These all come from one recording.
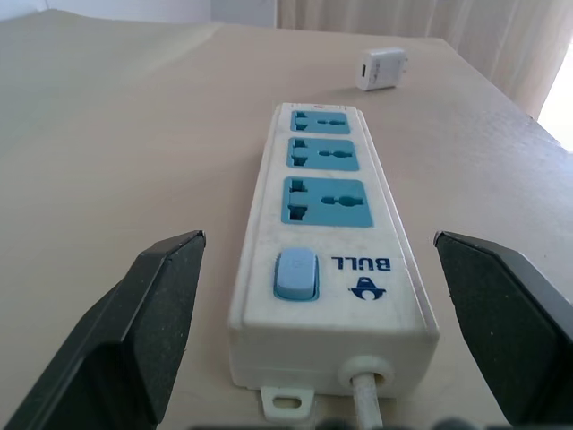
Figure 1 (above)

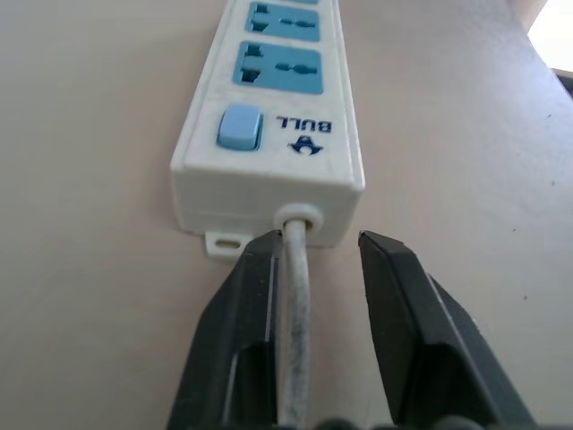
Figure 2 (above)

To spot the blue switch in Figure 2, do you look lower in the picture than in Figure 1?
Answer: no
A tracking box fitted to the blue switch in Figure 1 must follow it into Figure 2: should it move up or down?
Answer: up
